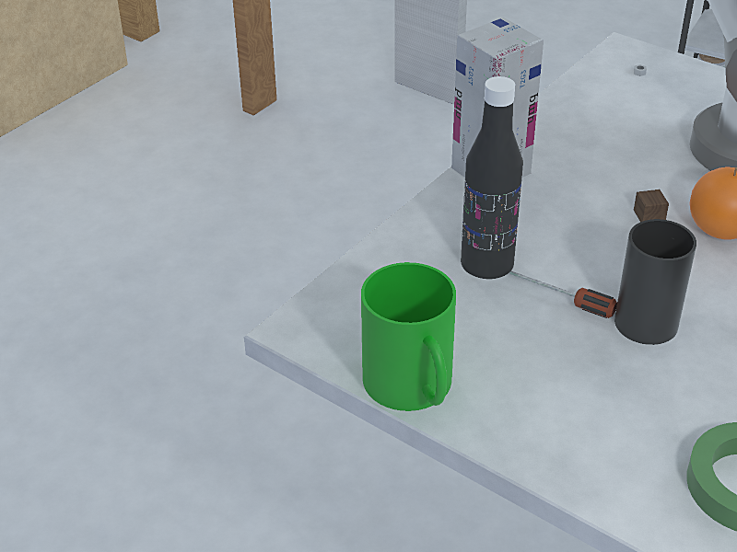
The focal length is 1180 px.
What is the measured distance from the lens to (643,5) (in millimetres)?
3749

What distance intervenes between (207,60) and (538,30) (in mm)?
1017

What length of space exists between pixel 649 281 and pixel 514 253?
0.601 ft

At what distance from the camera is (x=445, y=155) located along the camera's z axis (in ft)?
10.230

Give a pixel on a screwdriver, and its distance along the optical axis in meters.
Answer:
(583, 298), 1.248 meters

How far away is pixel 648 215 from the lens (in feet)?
4.483

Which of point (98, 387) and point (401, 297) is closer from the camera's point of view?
point (401, 297)

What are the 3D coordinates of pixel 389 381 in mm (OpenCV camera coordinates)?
(20, 101, 1132)

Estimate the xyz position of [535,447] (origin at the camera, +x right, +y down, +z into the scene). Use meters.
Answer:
(0.159, 0.163, 1.115)

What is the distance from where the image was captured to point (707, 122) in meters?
1.476

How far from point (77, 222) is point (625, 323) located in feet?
6.448

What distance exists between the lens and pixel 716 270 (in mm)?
1311

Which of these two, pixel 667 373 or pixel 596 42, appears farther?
pixel 596 42

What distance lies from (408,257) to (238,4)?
189.8cm

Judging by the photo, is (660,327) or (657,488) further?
(660,327)

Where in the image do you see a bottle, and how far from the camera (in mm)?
(492, 188), 1224 mm

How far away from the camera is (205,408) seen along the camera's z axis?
2.424 m

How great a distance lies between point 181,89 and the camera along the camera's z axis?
338.3 centimetres

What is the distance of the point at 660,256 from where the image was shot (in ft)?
4.016
